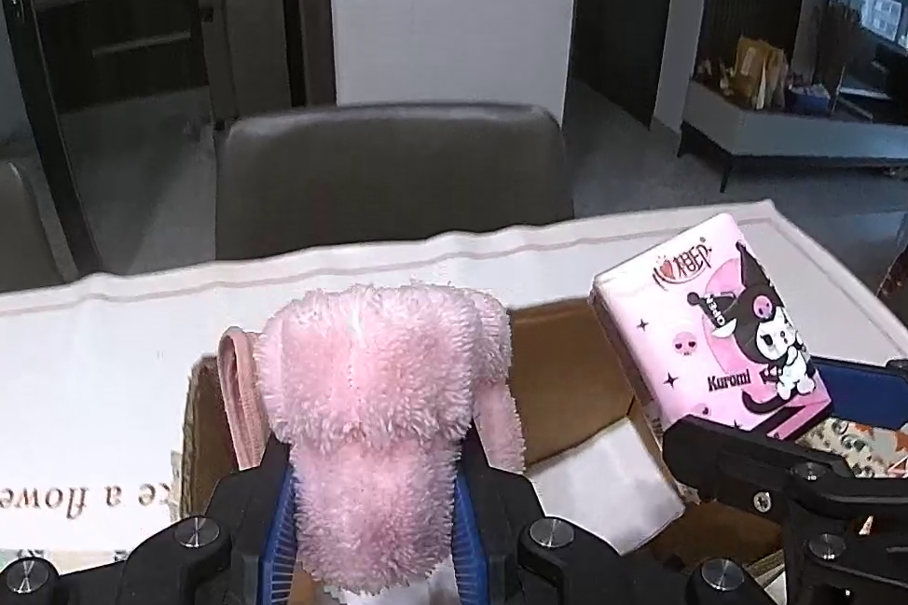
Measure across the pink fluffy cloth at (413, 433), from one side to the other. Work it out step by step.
Actual size ≈ 4.6 cm
Edge pixels: (290, 448), (518, 421)
Size in the image = sqrt((518 - 290)^2 + (448 - 421)^2) = 230 px
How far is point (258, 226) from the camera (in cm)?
56.8
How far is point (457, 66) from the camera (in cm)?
128.0
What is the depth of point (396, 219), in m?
0.579
